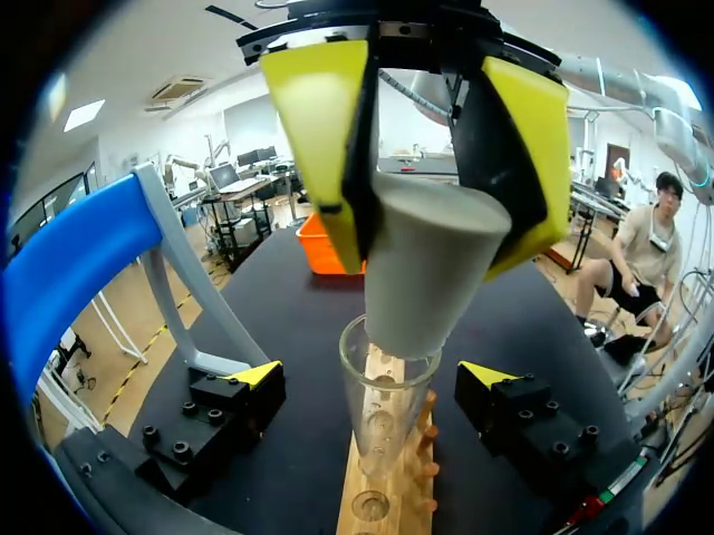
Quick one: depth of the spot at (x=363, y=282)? 42.8 centimeters
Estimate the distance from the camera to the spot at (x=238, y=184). 179.8 centimeters
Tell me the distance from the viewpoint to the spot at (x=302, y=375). 26.8 centimeters
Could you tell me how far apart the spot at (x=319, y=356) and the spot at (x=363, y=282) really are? 17.3 centimeters
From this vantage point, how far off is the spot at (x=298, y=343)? 31.1 centimeters
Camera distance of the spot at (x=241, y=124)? 418.0 centimeters
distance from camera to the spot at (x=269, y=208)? 262.9 centimeters
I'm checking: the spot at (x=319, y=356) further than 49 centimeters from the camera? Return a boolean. false
